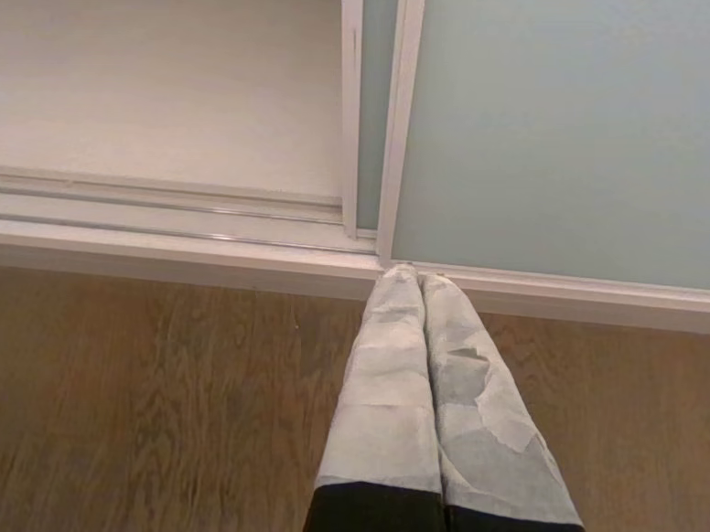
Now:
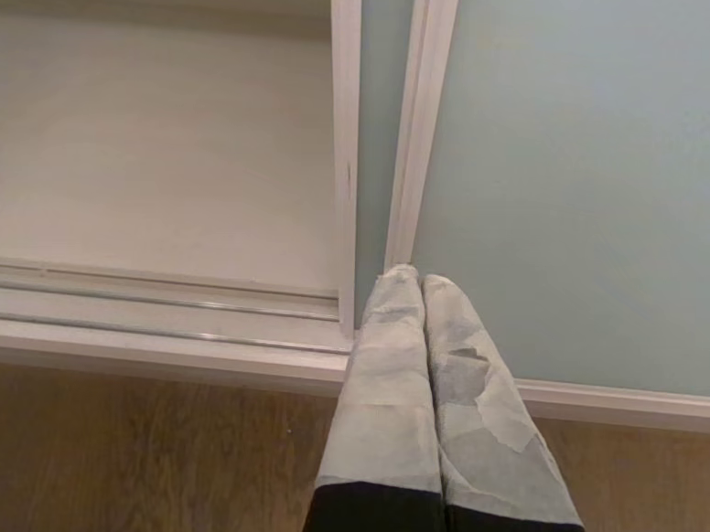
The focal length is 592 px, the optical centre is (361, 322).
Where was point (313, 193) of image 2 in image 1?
[318, 114]
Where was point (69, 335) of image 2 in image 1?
[95, 236]
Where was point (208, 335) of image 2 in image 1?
[223, 235]
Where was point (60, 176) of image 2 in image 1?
[85, 99]
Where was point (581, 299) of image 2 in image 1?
[559, 170]
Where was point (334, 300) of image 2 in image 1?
[338, 207]
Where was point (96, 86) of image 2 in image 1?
[116, 21]
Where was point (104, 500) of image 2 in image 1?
[128, 385]
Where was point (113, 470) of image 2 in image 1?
[136, 359]
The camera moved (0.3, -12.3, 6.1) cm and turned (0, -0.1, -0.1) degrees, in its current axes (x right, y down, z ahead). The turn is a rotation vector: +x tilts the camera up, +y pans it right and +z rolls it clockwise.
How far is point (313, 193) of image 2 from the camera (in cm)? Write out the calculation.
Same point in image 1: (318, 114)
Lens distortion: small
With the camera's turn undone = (318, 114) rotated by (0, 0.1, 0.1) degrees = (319, 114)
Parallax in y = 114 - 193 = -79 px
Pixels from centre = 114 - 322 = -208 px
Depth = (focal length · move down - pixels from centre · move ahead) / parallax = (592 · (-12.3) - (-208) · 6.1) / (-79) = (-7281.6 - (-1268.8)) / (-79) = -6012.8 / (-79) = 76.1 cm
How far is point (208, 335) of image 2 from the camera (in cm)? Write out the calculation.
Same point in image 1: (223, 235)
Lens distortion: small
With the camera's turn undone = (223, 235) rotated by (0, 0.1, 0.1) degrees = (224, 235)
Parallax in y = 235 - 335 = -100 px
Pixels from centre = 235 - 322 = -87 px
Depth = (focal length · move down - pixels from centre · move ahead) / parallax = (592 · (-12.3) - (-87) · 6.1) / (-100) = (-7281.6 - (-530.7)) / (-100) = -6750.9 / (-100) = 67.5 cm
